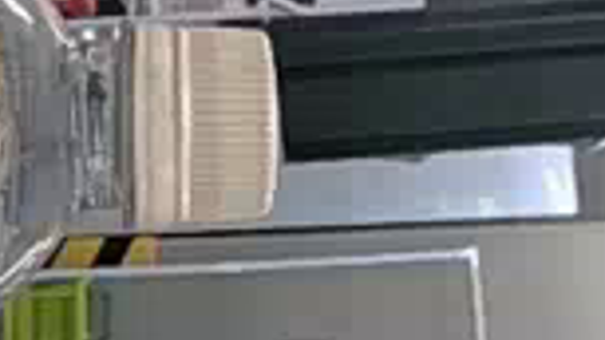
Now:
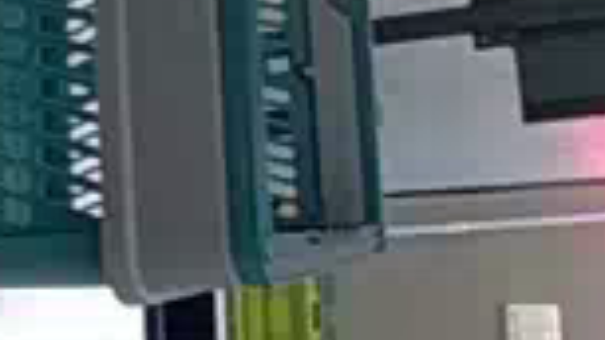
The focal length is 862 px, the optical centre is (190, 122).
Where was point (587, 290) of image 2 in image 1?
[355, 331]
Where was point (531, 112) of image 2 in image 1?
[294, 150]
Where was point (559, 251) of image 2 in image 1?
[329, 292]
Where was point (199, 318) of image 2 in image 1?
out of view
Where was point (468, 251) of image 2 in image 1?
[245, 291]
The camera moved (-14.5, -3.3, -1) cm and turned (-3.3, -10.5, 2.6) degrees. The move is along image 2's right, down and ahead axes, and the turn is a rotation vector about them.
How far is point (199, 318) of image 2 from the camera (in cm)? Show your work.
Same point in image 1: out of view, so can't triangulate
Depth by eye ≈ 215.3 cm
